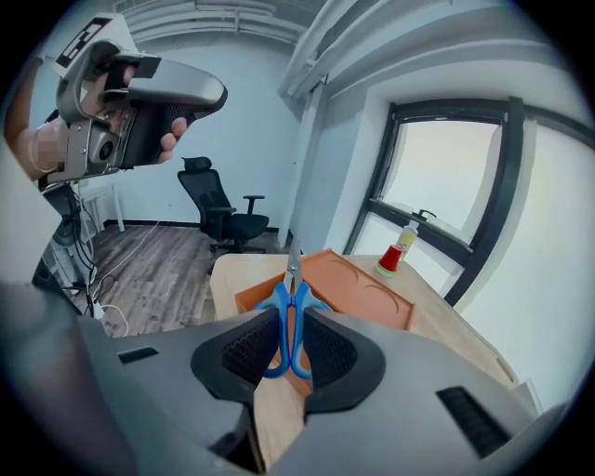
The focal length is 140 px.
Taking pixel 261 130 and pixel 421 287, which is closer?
pixel 421 287

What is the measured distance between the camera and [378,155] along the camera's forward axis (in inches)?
37.52

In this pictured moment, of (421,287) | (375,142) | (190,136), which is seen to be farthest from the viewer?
(190,136)

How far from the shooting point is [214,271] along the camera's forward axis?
0.316m

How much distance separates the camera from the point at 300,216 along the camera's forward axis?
1.827m

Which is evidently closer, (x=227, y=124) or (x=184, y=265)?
(x=184, y=265)

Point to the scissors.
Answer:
(289,311)

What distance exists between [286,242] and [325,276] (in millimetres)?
1701

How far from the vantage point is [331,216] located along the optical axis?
115.7cm

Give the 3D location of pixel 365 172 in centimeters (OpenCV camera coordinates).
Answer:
(56.8, -54.0, 100.5)

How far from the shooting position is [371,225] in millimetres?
1151

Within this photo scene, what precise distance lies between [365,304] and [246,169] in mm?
1898

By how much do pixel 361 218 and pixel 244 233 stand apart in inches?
39.52

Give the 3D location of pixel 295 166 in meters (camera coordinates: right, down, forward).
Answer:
(-0.003, -0.799, 1.451)

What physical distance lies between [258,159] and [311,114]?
829mm

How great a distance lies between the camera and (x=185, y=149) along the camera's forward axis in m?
1.287

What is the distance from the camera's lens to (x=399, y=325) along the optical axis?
0.192 m

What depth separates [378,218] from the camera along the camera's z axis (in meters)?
1.070
